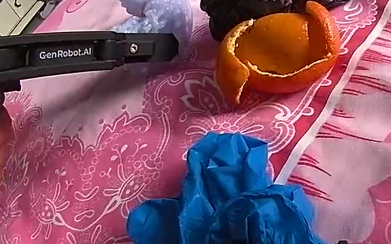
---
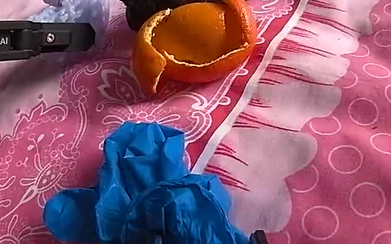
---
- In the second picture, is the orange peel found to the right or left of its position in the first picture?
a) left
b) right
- a
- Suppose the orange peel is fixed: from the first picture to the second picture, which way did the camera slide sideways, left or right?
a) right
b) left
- a
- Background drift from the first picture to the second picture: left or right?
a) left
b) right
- a
